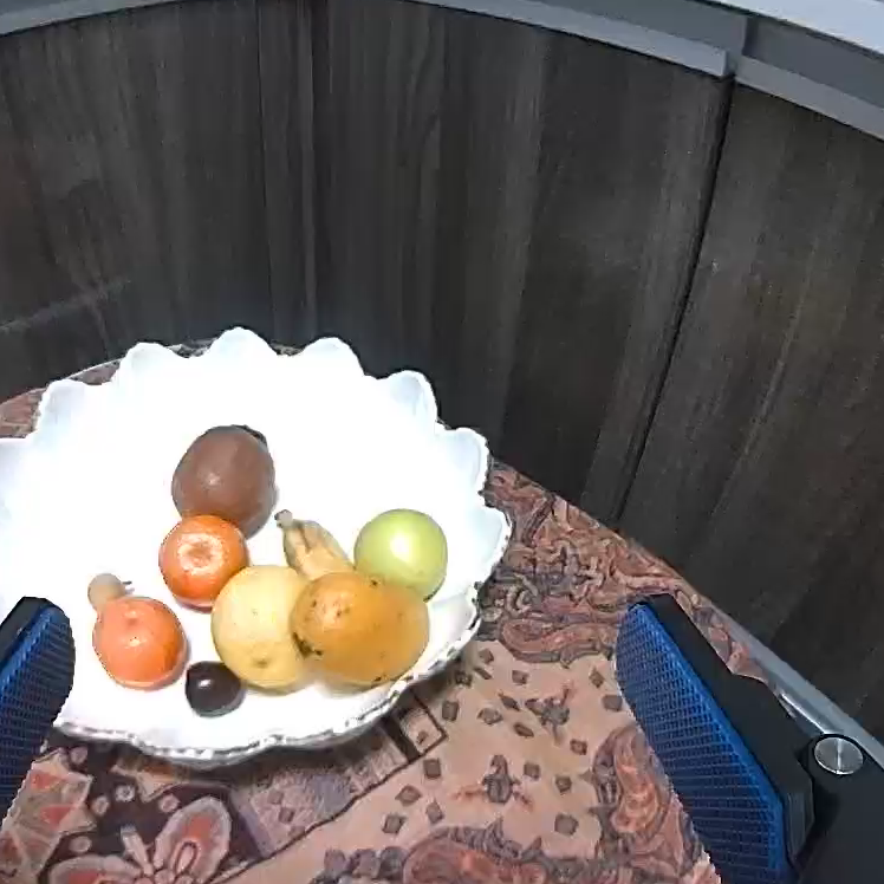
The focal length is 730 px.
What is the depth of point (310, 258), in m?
0.71
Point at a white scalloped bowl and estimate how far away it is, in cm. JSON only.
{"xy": [73, 502], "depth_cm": 40.9}
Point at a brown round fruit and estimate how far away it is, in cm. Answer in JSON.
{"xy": [225, 476], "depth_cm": 39.2}
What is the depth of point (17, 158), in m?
0.49
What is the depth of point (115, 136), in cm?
53.2
